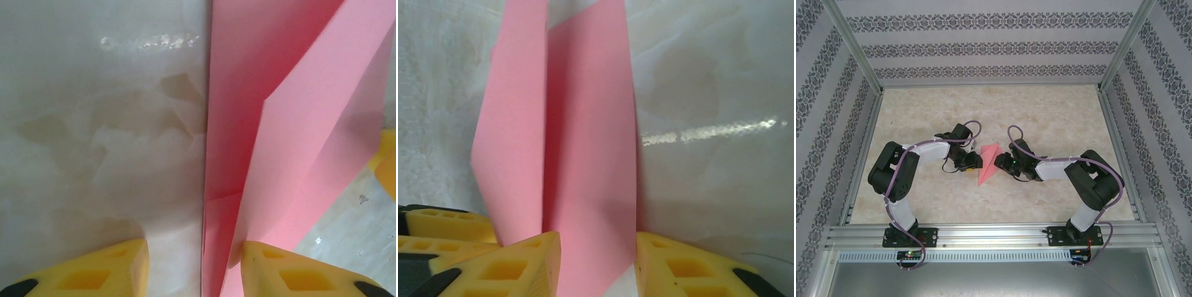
If I'm looking through this camera, how far away is the paper at 281,90?
A. 9.4 centimetres
B. 6.2 centimetres
C. 4.1 centimetres
A

Depth of point 80,229 from the viewer?
A. 14.2 centimetres
B. 7.9 centimetres
B

Not the pixel distance, the real one: how far is point 305,31 from the paper at 281,90?
2.0 centimetres

